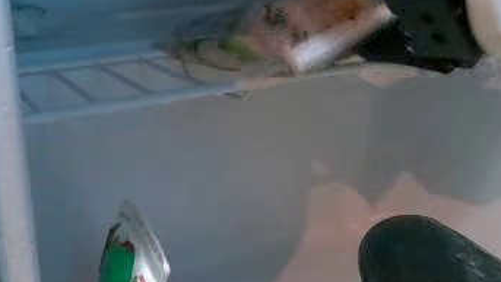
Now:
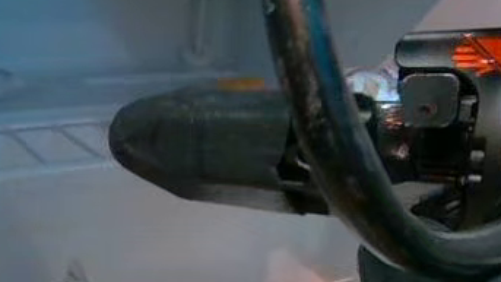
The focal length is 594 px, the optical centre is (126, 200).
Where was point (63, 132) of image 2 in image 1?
[106, 70]
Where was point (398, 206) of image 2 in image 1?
on the gripper
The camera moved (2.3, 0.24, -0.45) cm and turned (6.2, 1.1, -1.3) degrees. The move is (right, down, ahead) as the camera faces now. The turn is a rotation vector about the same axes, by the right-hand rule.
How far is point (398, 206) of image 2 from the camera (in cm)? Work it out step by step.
Same point in image 1: it moves with the camera, so can't triangulate
Estimated depth ≈ 6.2 cm
